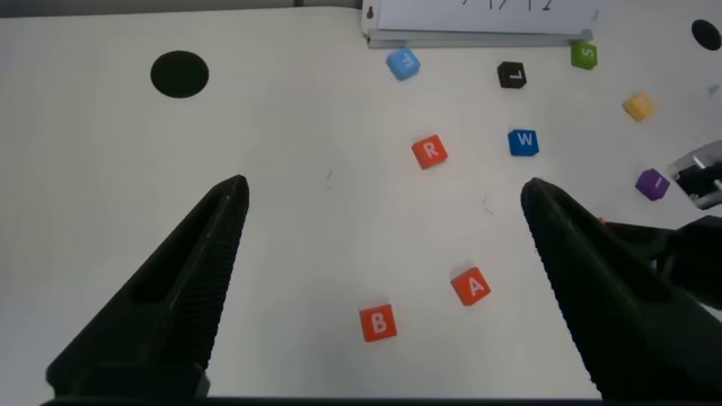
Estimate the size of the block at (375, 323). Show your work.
Actual size: about 3.2 cm
Edges: (362, 326), (394, 319)
Size in pixels = sqrt((394 - 362)^2 + (326 - 319)^2) = 33 px
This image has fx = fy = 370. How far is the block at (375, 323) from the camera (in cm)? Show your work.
Depth = focal length * actual size / size in pixels = 370 * 3.2 / 33 = 35.9 cm
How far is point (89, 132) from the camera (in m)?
0.357
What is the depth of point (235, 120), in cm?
39.0
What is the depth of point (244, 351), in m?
0.332
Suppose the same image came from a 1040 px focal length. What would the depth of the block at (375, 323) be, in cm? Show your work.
Depth = focal length * actual size / size in pixels = 1040 * 3.2 / 33 = 100.8 cm
